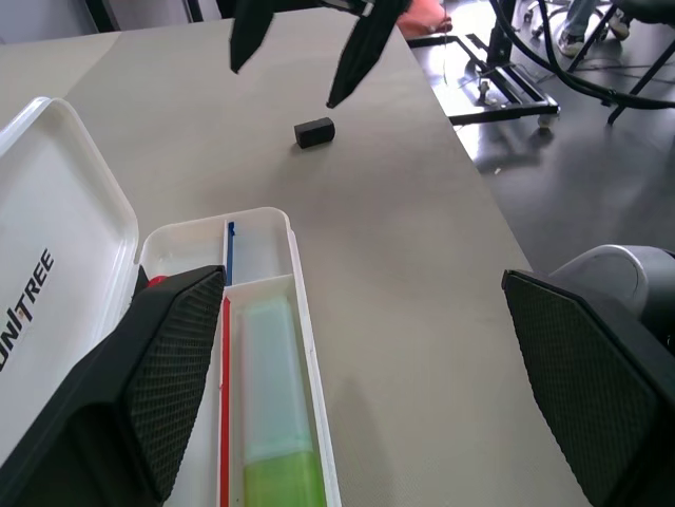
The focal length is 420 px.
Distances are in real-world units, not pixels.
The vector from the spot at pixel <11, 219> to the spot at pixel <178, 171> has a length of 18.0 cm.
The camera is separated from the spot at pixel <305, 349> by 17.8 cm.
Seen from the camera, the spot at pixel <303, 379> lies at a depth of 17.4 cm.
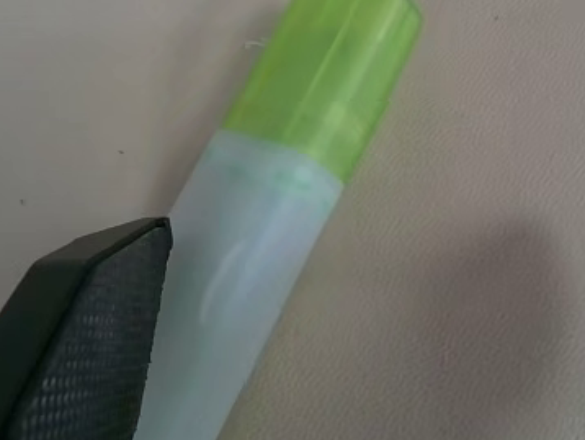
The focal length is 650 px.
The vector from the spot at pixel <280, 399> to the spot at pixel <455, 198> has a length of 4.7 cm.
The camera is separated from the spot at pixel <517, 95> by 11.7 cm.
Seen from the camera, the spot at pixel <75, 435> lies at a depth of 6.9 cm.
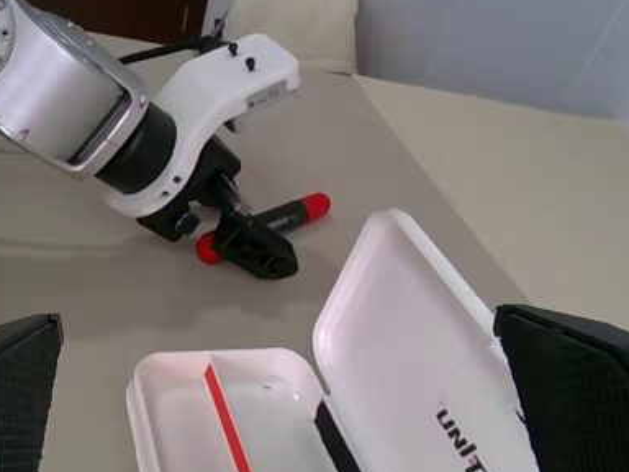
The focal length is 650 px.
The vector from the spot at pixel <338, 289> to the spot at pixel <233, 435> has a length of 8.0 cm.
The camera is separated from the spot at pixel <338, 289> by 29.5 cm.
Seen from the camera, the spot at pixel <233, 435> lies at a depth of 26.4 cm.
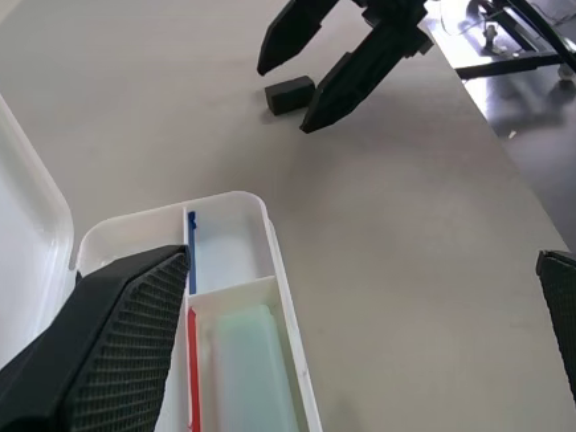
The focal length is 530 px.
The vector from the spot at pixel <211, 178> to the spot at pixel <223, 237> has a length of 5.6 cm.
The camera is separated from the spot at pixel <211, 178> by 29.8 cm.
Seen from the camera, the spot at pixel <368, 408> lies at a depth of 18.0 cm.
